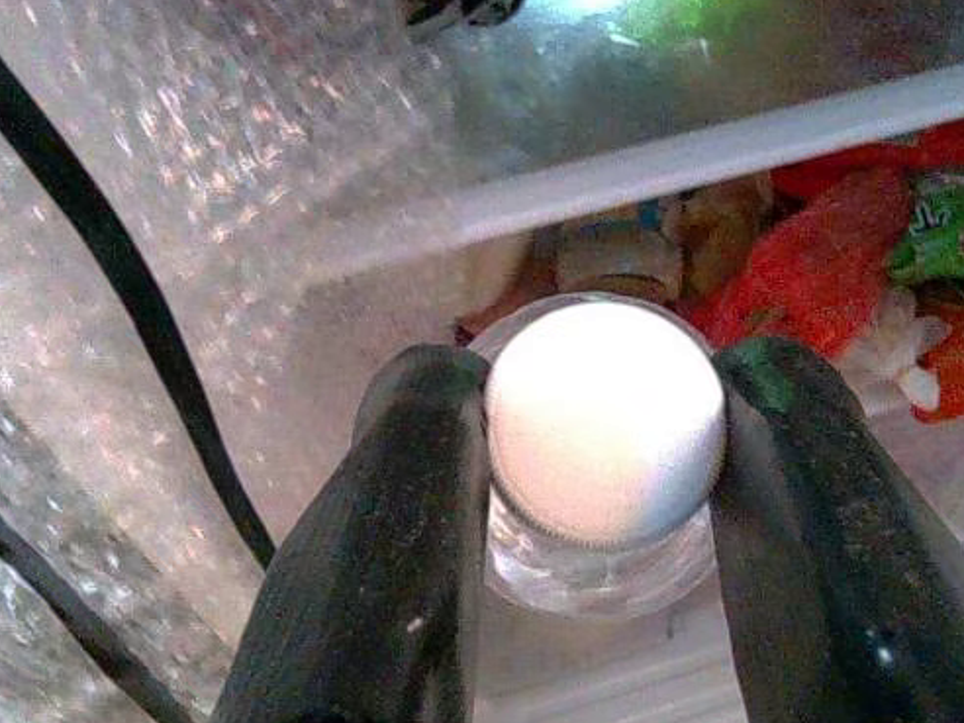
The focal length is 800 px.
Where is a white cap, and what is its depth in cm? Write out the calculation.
Location: (604, 396)
Opposite edges: (598, 303), (613, 547)
Span in the image = √((613 - 598)² + (547 - 303)²) = 244 px
Real span ≈ 2.8 cm
Depth = focal length · real span / span in the image = 800 · 2.8 / 244 = 9.2 cm
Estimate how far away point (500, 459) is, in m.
0.090
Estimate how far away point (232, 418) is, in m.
0.275
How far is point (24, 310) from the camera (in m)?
0.200
